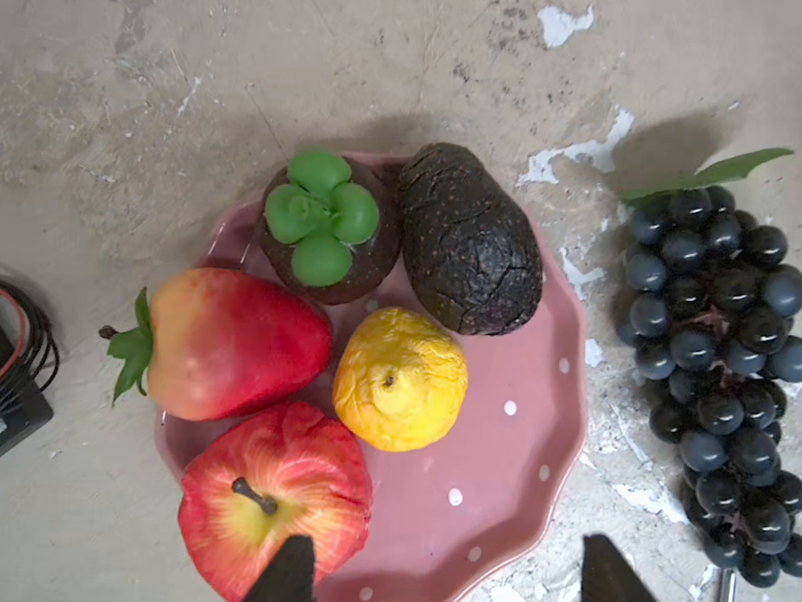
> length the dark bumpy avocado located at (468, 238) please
Maybe 7.7 cm.
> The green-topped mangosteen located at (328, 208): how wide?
I'd put it at 5.8 cm.
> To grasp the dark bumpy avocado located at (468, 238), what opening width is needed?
5.2 cm or so.
